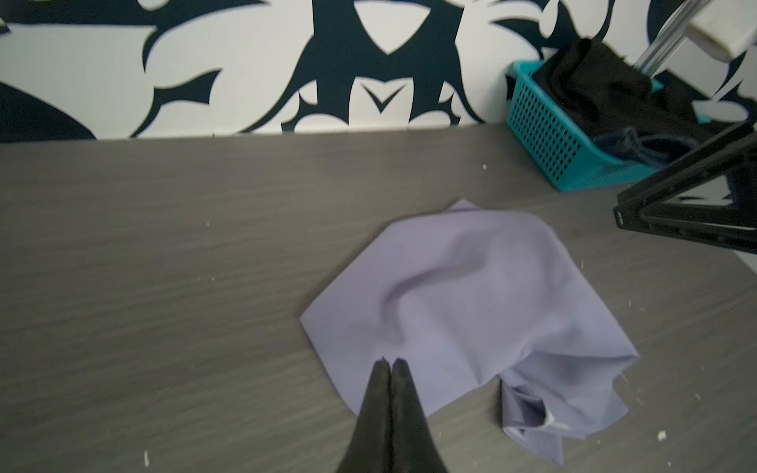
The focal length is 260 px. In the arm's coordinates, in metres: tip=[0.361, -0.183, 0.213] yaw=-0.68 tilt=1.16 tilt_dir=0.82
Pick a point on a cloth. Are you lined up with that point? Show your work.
Cloth: at (466, 294)
Where the gripper would land if lowered straight down: (350, 425)
Gap right in the picture ~ 0.126 m
Gap up in the picture ~ 0.118 m
Picture right, in the arm's axes = (cos(yaw), sin(yaw)) = (cos(-0.68), sin(-0.68)) = (0.778, -0.629)
Picture up, in the arm's axes = (-sin(yaw), cos(yaw)) = (0.629, 0.778)
Move = gap right * picture right + gap up * picture up = 0.126 * (0.778, -0.629) + 0.118 * (0.629, 0.778) = (0.172, 0.013) m
Goal = tip + move = (0.361, -0.183) + (0.172, 0.013) = (0.533, -0.170) m
Length of the move = sqrt(0.172**2 + 0.013**2) = 0.172 m
Lined up (within 0.02 m)? 0.172 >= 0.02, so no
